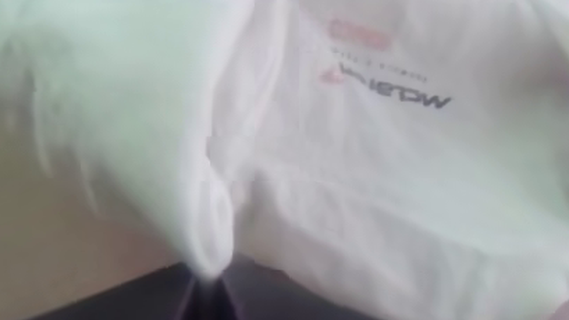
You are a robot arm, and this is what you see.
Operator: what's the gap in depth from point (x=493, y=277) to point (x=377, y=120)
A rough figure will do. Use a full sentence.
Robot: Seen from the camera, point (x=377, y=120) lies further off than point (x=493, y=277) by about 37 mm.
Operator: Tell me the depth offset from point (x=433, y=217) to point (x=521, y=42). A rough figure will do. Use a full sentence.
Robot: The difference in camera distance, point (x=521, y=42) minus point (x=433, y=217), is 66 mm.
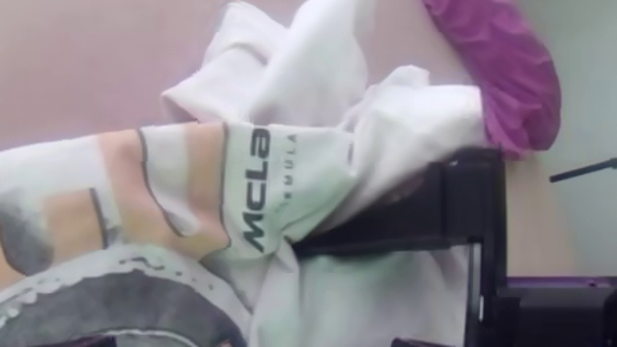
Operator: what's the gap in depth from the printed t-shirt at (x=178, y=304) to point (x=6, y=27)
A rough figure will do. Use a full sentence.
Robot: Seen from the camera, point (x=6, y=27) lies further off than the printed t-shirt at (x=178, y=304) by about 28 mm.
